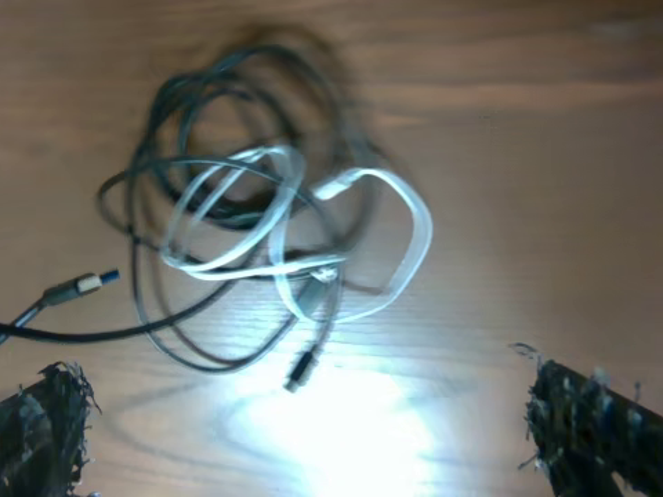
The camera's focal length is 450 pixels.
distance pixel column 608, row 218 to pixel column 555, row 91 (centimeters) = 9
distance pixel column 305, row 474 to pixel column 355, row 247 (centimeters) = 18
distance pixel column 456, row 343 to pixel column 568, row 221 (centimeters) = 11
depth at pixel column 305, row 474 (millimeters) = 348
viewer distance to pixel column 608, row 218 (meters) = 0.30
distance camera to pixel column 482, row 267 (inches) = 12
